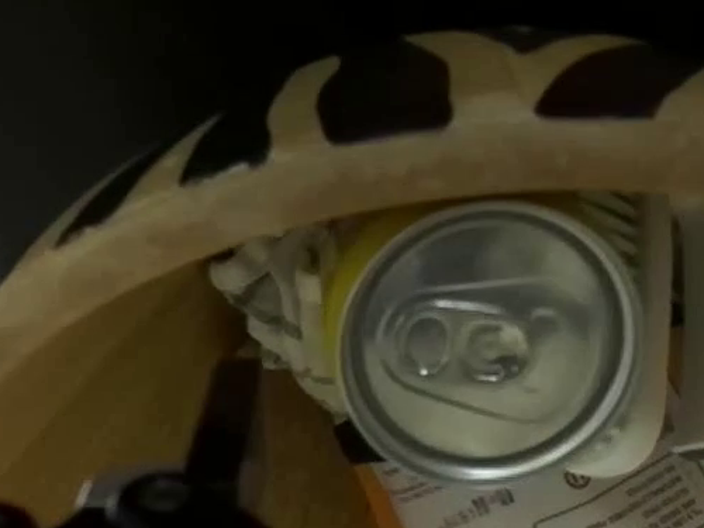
depth reading for the spot at pixel (555,57) (metres):
0.187
estimated depth of the can @ (490,342) (metres):
0.181
real distance the can @ (490,342) to the spot at pixel (235,363) (metres):
0.051
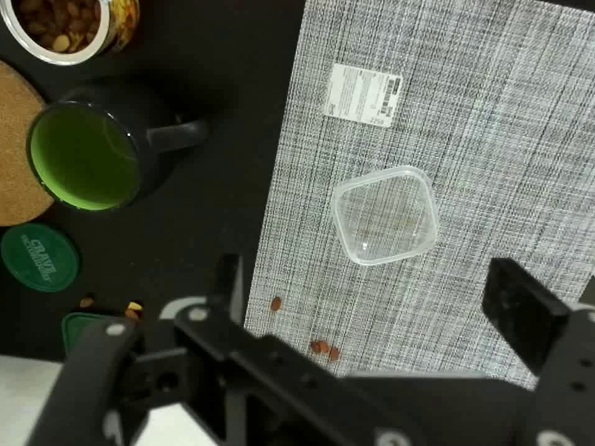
depth reading for the spot at pixel (128,344) (metres):
0.100
estimated depth of the grey mat @ (471,123) (metres):
0.409
real distance the grey mat @ (471,123) to the spot at pixel (108,215) (metres):
0.368
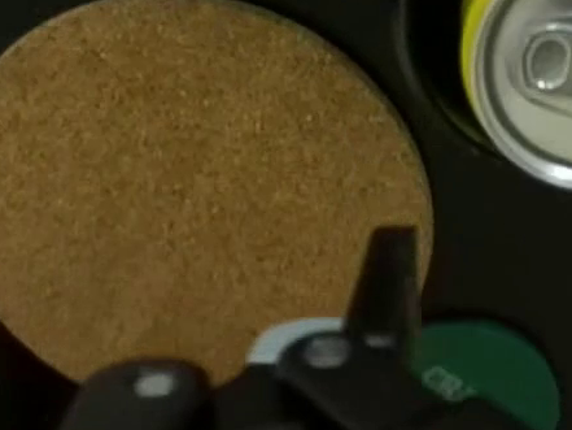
depth reading for the spot at pixel (288,308) (metres):
0.398
estimated depth of the spot at pixel (400,313) (metres):
0.130
real distance the spot at pixel (265,277) to the spot at pixel (400,313) (metres):
0.264
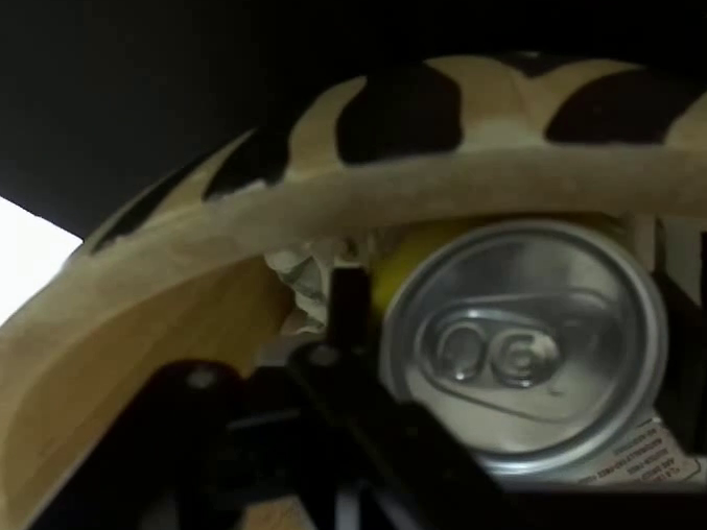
depth reading for the spot at pixel (284,215) (metres):
0.127
estimated depth of the can @ (508,380) (metres):
0.151
real distance the can @ (508,380) to the spot at pixel (439,295) (metres):
0.022
